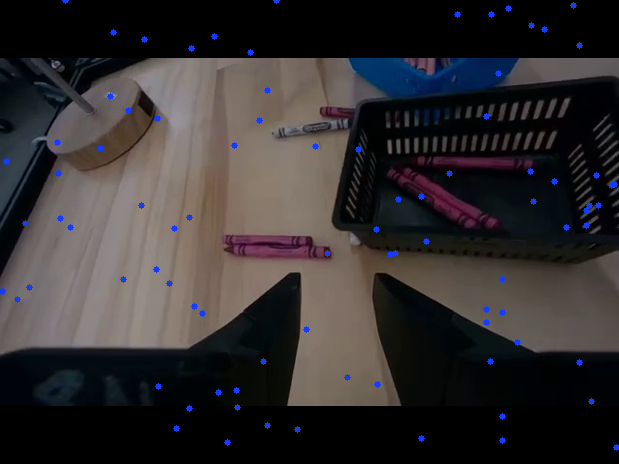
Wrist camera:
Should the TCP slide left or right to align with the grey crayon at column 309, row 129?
left

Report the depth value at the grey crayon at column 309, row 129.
31.0 centimeters

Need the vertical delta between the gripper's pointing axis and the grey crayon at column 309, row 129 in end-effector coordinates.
up: 4.8 centimeters

